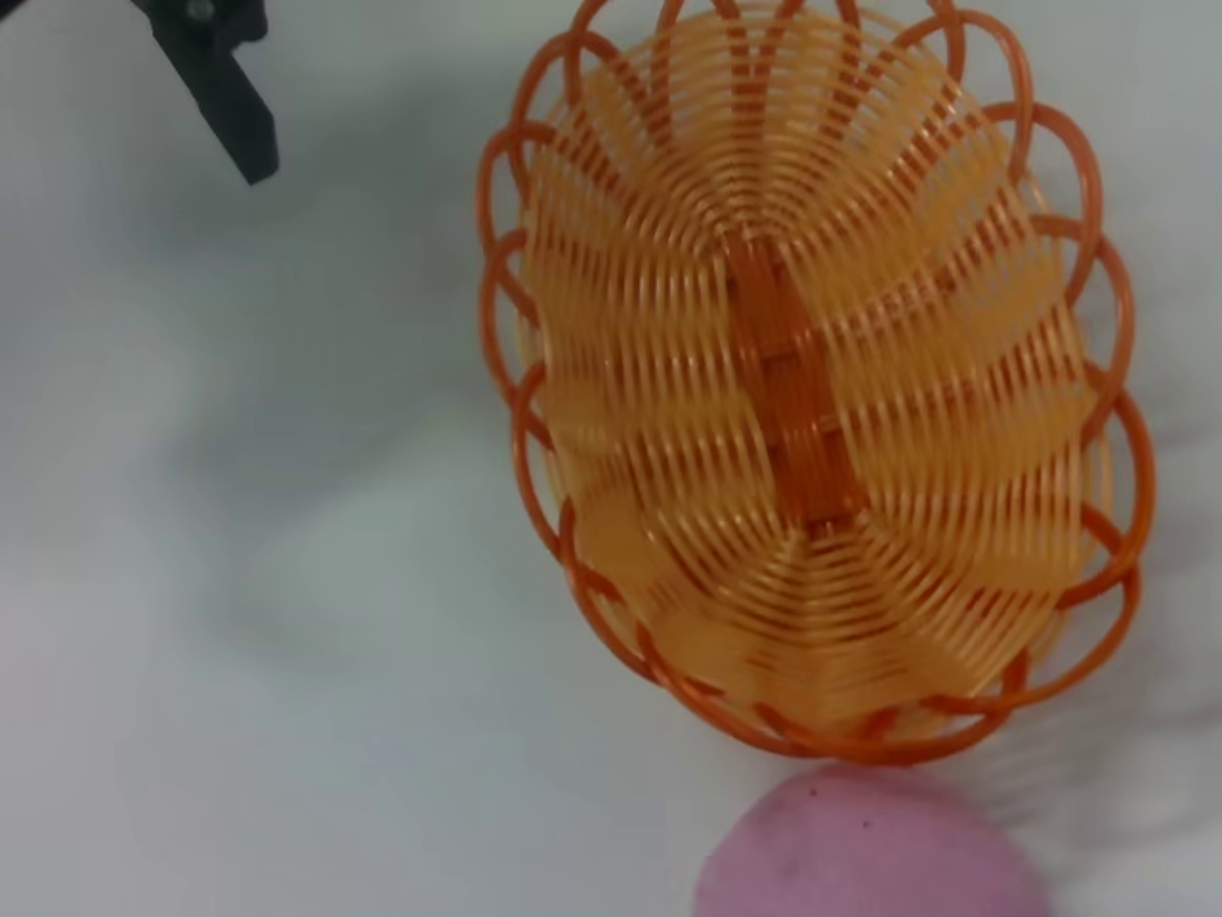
Query: Is the flat bar at <793, 383> down or up from the peach at <869, 849>, going by the image?
Result: up
Query: Is the flat bar at <793, 383> narrow enough for the jaws at an opening of 0.04 metres? (yes/no)
Result: yes
